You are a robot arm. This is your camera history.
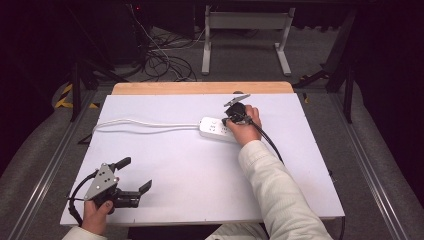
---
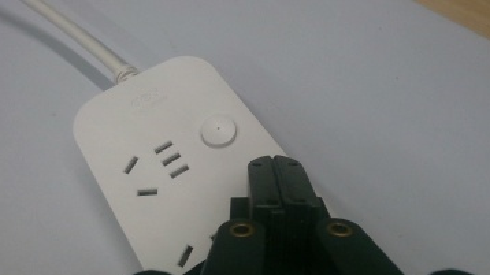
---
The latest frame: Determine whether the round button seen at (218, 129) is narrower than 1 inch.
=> yes
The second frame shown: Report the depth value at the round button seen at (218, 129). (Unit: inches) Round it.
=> 5
